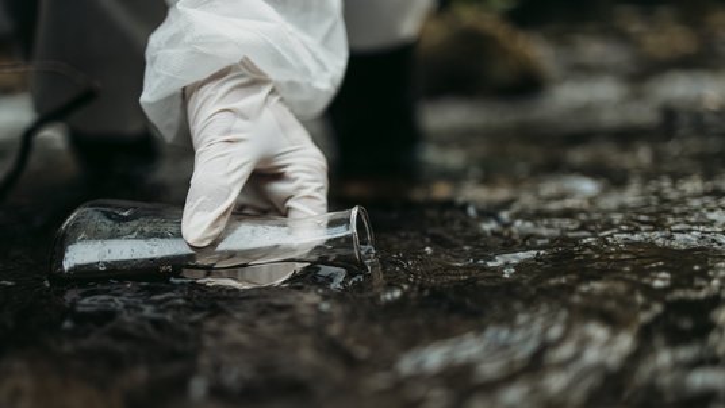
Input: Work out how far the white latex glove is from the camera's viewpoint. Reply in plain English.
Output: 596 millimeters, roughly.
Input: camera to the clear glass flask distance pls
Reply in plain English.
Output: 571 millimeters or so.
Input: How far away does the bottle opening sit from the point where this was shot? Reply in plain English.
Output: The bottle opening sits about 590 millimeters away.
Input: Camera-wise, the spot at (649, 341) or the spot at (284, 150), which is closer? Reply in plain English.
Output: The spot at (649, 341) is closest.
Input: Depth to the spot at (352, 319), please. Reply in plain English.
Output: It's 522 millimeters away.
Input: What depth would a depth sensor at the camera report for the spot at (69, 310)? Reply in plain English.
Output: 549 millimeters or so.
